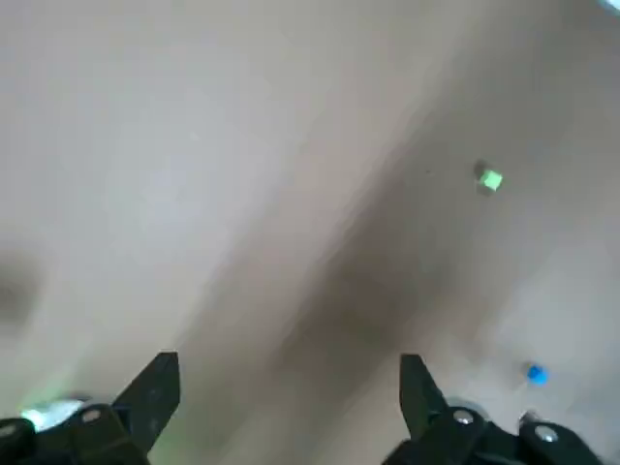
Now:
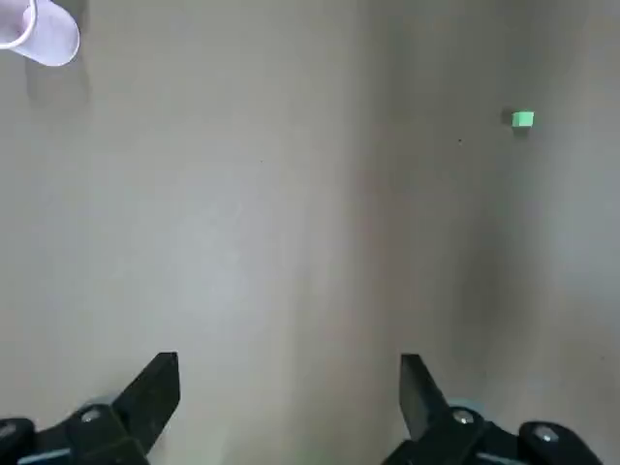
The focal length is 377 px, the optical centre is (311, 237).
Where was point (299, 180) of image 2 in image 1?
[261, 141]
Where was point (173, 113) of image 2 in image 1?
[161, 23]
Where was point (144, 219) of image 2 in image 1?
[94, 117]
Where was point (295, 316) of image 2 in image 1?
[210, 269]
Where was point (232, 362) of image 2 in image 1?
[132, 290]
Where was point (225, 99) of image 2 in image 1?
[218, 30]
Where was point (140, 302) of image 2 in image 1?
[62, 198]
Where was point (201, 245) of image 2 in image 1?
[143, 166]
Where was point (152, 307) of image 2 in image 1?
[72, 207]
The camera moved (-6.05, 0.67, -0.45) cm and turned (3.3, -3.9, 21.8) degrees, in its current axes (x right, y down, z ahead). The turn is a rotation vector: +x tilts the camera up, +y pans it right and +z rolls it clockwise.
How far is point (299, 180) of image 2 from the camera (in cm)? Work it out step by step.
Same point in image 1: (261, 141)
Lens distortion: small
Without the rotation = (261, 141) rotated by (-3.3, 3.9, -21.8) degrees = (259, 184)
Shift in x = 259 - 299 = -40 px
Pixels from centre = 259 - 311 = -52 px
Depth = (focal length × move right - pixels from centre × move ahead) / shift = (377 × (-6.05) - (-52) × (-0.45)) / (-40) = (-2280.85 - 23.4) / (-40) = -2304.25 / (-40) = 57.6 cm
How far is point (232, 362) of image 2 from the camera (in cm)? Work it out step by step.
Same point in image 1: (132, 290)
Lens distortion: small
Without the rotation = (132, 290) rotated by (-3.3, 3.9, -21.8) degrees = (195, 368)
Shift in x = 195 - 232 = -37 px
Pixels from centre = 195 - 311 = -116 px
Depth = (focal length × move right - pixels from centre × move ahead) / shift = (377 × (-6.05) - (-116) × (-0.45)) / (-37) = (-2280.85 - 52.2) / (-37) = -2333.05 / (-37) = 63.1 cm
